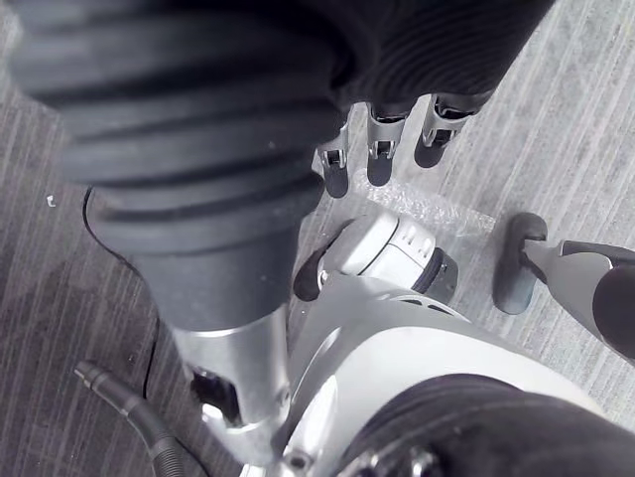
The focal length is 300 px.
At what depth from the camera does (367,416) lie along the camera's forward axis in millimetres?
83

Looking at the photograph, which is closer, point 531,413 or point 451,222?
point 531,413

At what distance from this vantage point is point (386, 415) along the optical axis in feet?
0.26

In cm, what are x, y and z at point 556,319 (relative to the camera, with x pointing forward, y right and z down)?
(64.3, 53.1, 14.6)

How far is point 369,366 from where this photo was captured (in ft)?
0.31

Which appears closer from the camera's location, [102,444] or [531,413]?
[531,413]

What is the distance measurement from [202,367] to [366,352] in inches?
2.09

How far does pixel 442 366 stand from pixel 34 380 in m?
0.91

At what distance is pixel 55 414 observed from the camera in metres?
0.68

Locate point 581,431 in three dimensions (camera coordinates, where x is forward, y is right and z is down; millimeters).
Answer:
(63, 58, 38)

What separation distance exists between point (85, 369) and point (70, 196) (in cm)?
36.4

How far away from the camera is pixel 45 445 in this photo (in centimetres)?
69.1

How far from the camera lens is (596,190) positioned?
0.60 meters

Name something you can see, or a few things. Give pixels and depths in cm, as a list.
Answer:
- dark wood-grain floor (556, 130): 58.2 cm

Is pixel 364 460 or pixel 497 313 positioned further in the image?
pixel 497 313

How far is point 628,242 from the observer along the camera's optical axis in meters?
0.62

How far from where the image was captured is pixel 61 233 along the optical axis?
617 mm

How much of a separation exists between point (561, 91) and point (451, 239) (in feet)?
1.14
